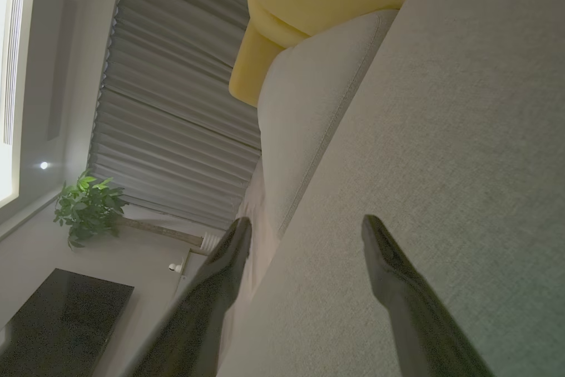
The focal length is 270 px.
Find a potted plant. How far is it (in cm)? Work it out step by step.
Position in the image: (88, 202)
Edge pixels: (79, 176), (97, 234)
Size in pixels = √((97 − 79)² + (234 − 176)²) = 61 px
True size ≈ 66.5 cm
Depth = focal length × true size / size in pixels = 270 × 66.5 / 61 = 294.3 cm
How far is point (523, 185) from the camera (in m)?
0.128
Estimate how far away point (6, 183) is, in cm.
259.9
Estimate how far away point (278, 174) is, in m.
0.701
